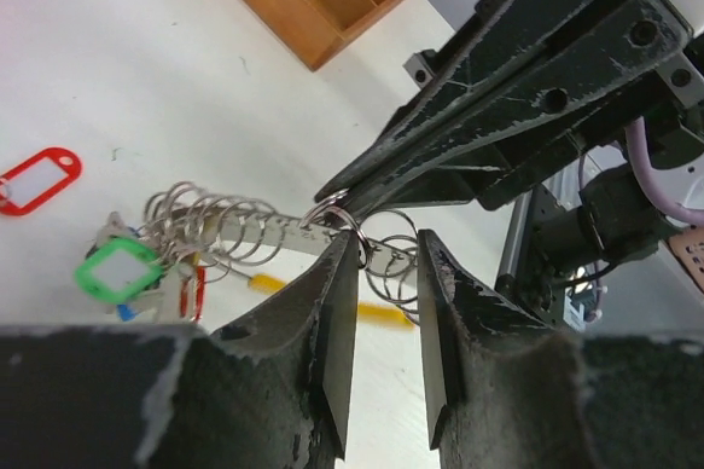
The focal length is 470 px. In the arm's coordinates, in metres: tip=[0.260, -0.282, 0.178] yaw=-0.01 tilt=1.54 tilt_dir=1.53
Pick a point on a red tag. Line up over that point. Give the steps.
Red tag: pixel (30, 184)
Where the gripper would land: (375, 246)
Gap right in the picture ≈ -0.109 m
Gap up in the picture ≈ 0.070 m
Picture right, in the arm's axes = (cos(yaw), sin(yaw)) = (cos(-0.01), sin(-0.01)) = (1.000, -0.010)
Picture up, in the arm's axes = (-sin(yaw), cos(yaw)) = (0.010, 1.000)
Move = gap right × picture right + gap up × picture up = -0.109 × (1.000, -0.010) + 0.070 × (0.010, 1.000) = (-0.108, 0.071) m
Target = tip + move = (0.260, -0.282) + (-0.108, 0.071) = (0.152, -0.211) m
Distance to move = √((-0.108)² + 0.071²) = 0.129 m
Lined up before moving (within 0.02 m)? 0.129 ≥ 0.02, so no
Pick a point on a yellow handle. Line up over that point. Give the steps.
Yellow handle: pixel (377, 314)
Where the gripper would land: (375, 246)
Gap right in the picture ≈ 0.122 m
Gap up in the picture ≈ 0.057 m, after correcting for the viewing angle (in raw pixels, the point is below the landing spot)
Picture right, in the arm's axes = (cos(yaw), sin(yaw)) = (cos(-0.01), sin(-0.01)) = (1.000, -0.010)
Picture up, in the arm's axes = (-sin(yaw), cos(yaw)) = (0.010, 1.000)
Move = gap right × picture right + gap up × picture up = 0.122 × (1.000, -0.010) + 0.057 × (0.010, 1.000) = (0.123, 0.056) m
Target = tip + move = (0.260, -0.282) + (0.123, 0.056) = (0.383, -0.226) m
Distance to move = √(0.123² + 0.056²) = 0.135 m
Lined up before moving (within 0.02 m)? 0.135 ≥ 0.02, so no
